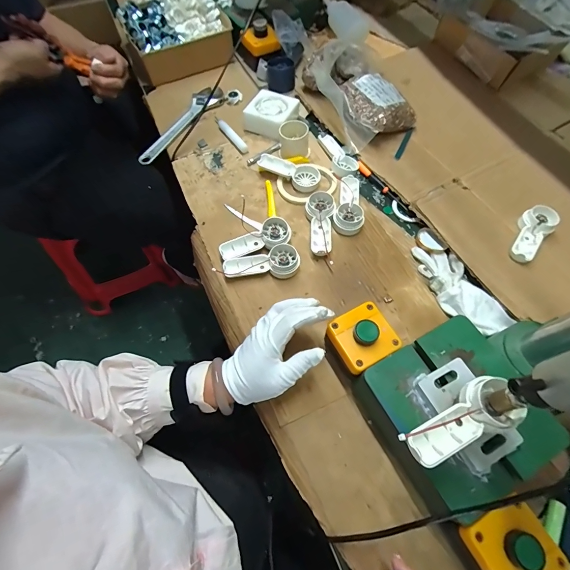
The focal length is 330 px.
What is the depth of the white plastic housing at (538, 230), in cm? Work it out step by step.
Edges: (550, 207), (512, 259)
Physical size ≈ 9.9 cm
Size in the image = √((550 - 512)² + (259 - 207)²) = 64 px
Depth = focal length × physical size / size in the image = 330 × 9.9 / 64 = 51.0 cm
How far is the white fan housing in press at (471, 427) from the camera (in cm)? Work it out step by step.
Edges: (411, 454), (507, 381)
Physical size ≈ 10.8 cm
Size in the image = √((507 - 411)² + (454 - 381)²) = 121 px
Depth = focal length × physical size / size in the image = 330 × 10.8 / 121 = 29.5 cm
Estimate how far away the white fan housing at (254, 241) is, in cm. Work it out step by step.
Edges: (219, 251), (289, 226)
Physical size ≈ 11.5 cm
Size in the image = √((289 - 219)² + (251 - 226)²) = 74 px
Depth = focal length × physical size / size in the image = 330 × 11.5 / 74 = 51.3 cm
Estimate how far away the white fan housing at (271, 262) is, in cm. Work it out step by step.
Edges: (226, 277), (299, 255)
Physical size ≈ 11.3 cm
Size in the image = √((299 - 226)² + (277 - 255)²) = 76 px
Depth = focal length × physical size / size in the image = 330 × 11.3 / 76 = 49.1 cm
